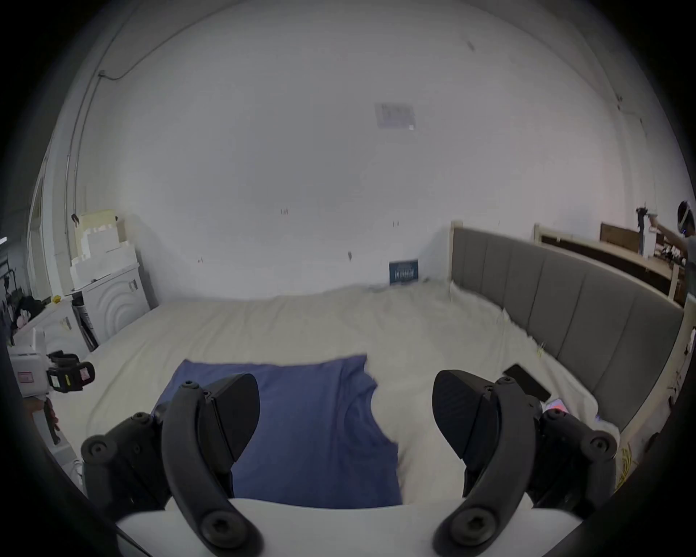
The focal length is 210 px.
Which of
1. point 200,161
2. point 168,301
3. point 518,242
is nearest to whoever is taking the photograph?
point 518,242

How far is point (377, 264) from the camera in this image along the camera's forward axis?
46.63 inches

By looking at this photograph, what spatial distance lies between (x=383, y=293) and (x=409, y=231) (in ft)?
1.320

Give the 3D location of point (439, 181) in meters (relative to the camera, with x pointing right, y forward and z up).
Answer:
(0.535, 1.044, 0.568)

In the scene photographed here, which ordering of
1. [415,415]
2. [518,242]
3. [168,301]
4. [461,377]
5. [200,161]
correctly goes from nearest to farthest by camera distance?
[461,377] < [415,415] < [518,242] < [200,161] < [168,301]

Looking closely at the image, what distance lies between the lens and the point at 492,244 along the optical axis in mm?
690

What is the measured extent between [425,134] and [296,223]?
0.917m

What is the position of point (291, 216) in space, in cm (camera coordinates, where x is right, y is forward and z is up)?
(-31.4, 108.5, 34.9)

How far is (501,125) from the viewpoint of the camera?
0.894 m

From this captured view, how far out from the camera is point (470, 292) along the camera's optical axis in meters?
0.841

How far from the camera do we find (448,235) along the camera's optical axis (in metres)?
1.143

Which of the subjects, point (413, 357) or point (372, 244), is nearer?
point (413, 357)

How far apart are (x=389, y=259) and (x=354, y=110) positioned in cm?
90.3

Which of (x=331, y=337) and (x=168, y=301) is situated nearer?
(x=331, y=337)

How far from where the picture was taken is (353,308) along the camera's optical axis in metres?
0.910

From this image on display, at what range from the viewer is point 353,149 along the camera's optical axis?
3.224 ft

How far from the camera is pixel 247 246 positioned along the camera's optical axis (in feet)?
3.687

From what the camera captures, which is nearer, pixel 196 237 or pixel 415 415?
pixel 415 415

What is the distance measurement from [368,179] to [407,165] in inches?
9.53

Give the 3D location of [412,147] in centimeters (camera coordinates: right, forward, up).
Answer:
(36.4, 97.9, 74.6)

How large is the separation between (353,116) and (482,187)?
895mm

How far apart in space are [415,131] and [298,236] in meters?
0.917

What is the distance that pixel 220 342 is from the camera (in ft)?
2.264
